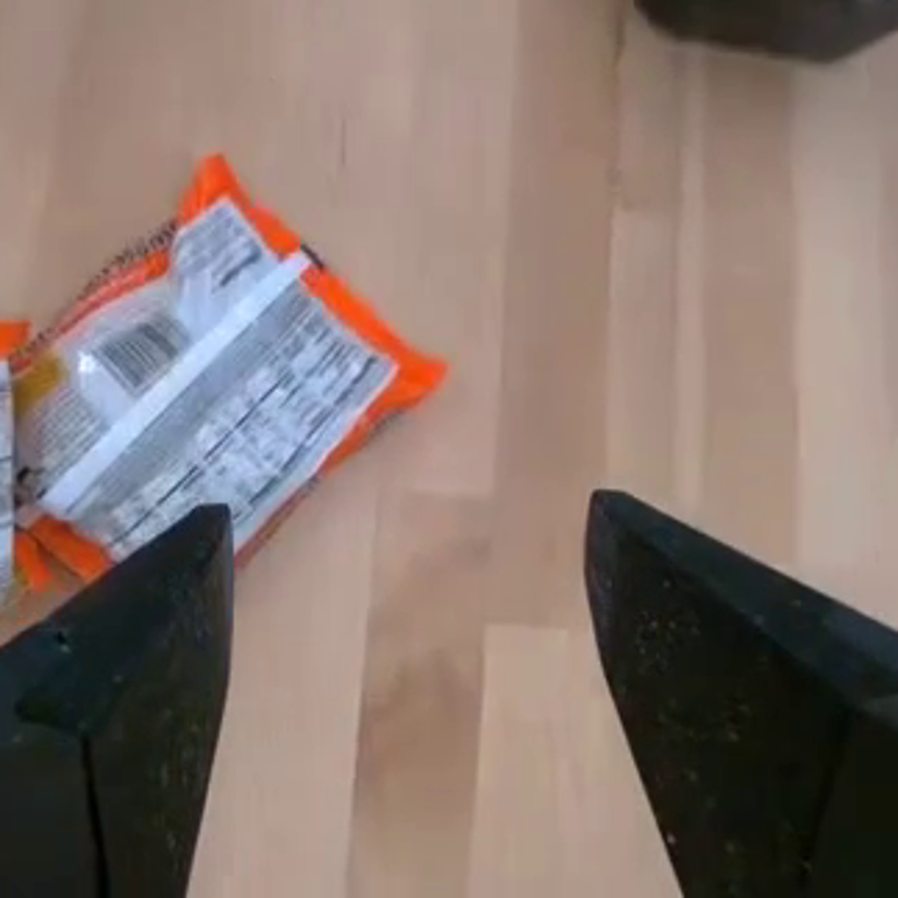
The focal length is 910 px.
<question>width of the loose packets seen at <215, 398>? Answer in a sentence.</question>
<answer>My estimate is 14.8cm.</answer>
<question>camera to the loose packets seen at <215, 398> distance pls
Answer in a sentence.</question>
<answer>Its depth is about 31.1cm.</answer>
